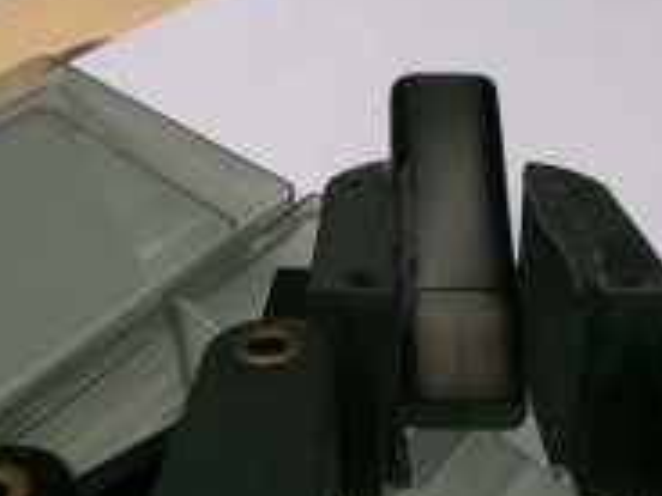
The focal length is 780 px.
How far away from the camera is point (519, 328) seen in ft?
0.314

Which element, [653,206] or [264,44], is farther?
[264,44]

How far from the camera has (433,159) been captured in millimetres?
108

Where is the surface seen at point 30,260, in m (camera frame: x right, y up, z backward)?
(-0.085, -0.003, -0.232)

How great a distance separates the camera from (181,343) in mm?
186

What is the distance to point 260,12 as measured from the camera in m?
0.327

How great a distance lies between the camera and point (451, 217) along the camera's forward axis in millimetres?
102

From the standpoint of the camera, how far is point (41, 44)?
345 millimetres

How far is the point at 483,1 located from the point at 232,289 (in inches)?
8.24

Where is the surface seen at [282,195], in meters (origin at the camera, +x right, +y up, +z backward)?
(-0.013, 0.014, -0.217)

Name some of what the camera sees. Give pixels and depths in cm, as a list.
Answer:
- small black block [447, 206]: 10.3 cm

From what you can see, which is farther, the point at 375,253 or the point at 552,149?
the point at 552,149

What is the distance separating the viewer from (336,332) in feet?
0.255

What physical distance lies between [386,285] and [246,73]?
237 mm

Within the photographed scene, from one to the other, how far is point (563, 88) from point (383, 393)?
0.258 metres

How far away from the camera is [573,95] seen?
0.998ft

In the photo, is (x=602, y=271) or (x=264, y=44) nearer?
(x=602, y=271)

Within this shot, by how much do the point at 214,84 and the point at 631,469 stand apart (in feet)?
0.797
